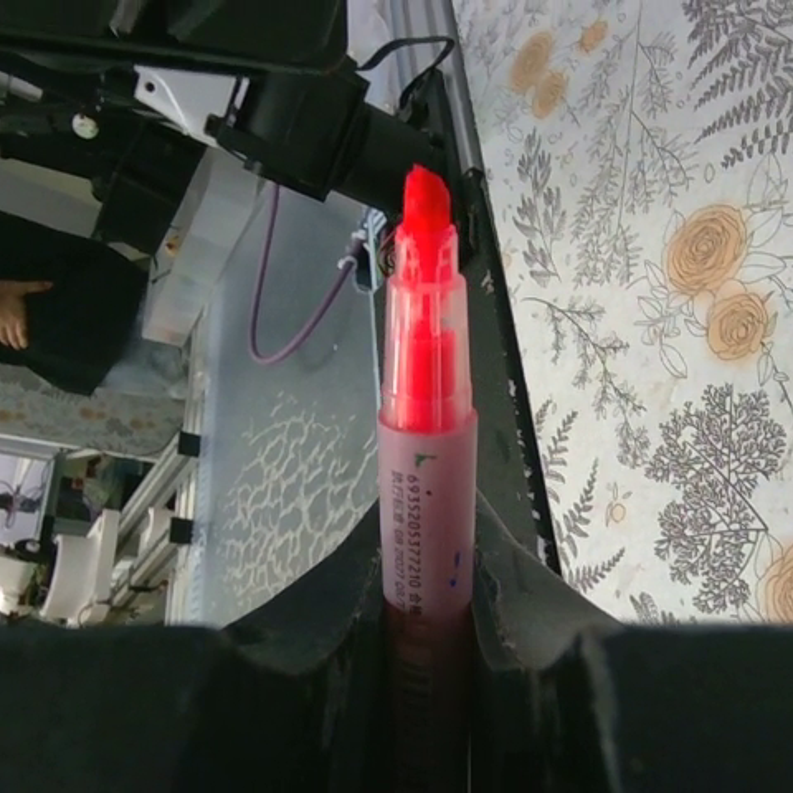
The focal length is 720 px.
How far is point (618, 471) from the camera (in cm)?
31.0
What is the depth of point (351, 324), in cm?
56.6
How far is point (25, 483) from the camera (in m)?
2.825
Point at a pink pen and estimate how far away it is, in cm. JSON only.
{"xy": [427, 436], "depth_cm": 7.6}
